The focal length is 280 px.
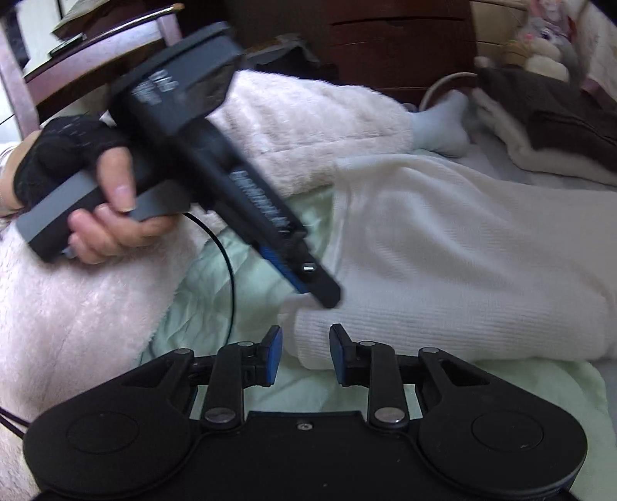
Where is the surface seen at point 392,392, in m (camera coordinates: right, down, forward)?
(0.022, 0.031, 0.065)

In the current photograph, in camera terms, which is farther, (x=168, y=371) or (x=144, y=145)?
(x=144, y=145)

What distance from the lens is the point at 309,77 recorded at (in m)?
0.791

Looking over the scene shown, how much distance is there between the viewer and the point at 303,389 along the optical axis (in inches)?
7.71

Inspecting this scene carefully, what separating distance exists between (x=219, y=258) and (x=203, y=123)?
223mm

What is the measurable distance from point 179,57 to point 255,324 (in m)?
0.215

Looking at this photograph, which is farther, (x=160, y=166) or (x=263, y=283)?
(x=263, y=283)

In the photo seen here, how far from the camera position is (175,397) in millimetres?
64

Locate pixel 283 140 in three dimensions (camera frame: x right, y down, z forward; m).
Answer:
(-0.025, -0.153, 0.319)

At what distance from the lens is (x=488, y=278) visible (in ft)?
0.597

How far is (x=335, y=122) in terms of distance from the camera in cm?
33.8

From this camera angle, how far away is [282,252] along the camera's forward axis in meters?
0.136

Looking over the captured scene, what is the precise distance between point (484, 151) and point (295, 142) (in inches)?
14.67

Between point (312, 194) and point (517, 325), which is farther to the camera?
point (312, 194)

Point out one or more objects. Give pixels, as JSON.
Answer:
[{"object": "dark brown folded cloth", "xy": [555, 112]}]

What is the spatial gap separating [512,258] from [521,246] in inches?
0.63

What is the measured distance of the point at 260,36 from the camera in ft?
2.685

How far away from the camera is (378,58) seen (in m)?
0.532
